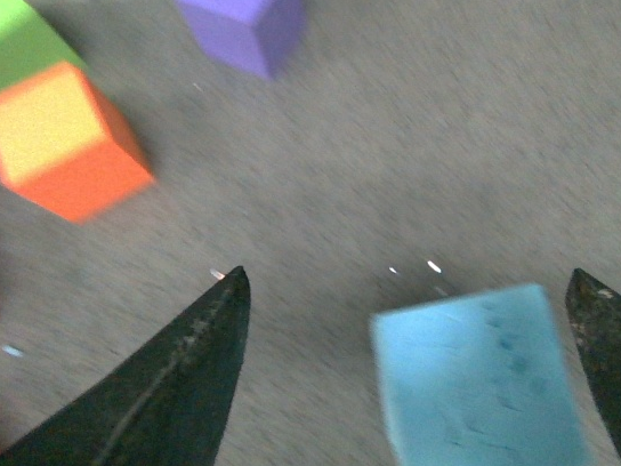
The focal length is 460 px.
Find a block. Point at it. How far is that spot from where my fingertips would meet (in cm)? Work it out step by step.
Where the fingertips would meet: pixel (406, 285), depth ≈ 10.2 cm
Block: pixel (67, 152), depth ≈ 24.7 cm
Ahead = object depth − fingertip depth = 24.7 − 10.2 = 14.5 cm
Right of the fingertips ≈ -17.0 cm
Down from the fingertips ≈ -4.6 cm
Distance = √(ahead² + right² + down²) = √(14.5² + (-17.0)² + (-4.6)²) = 22.8 cm
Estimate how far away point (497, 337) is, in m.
0.149
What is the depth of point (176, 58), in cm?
32.4
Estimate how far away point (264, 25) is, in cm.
29.4
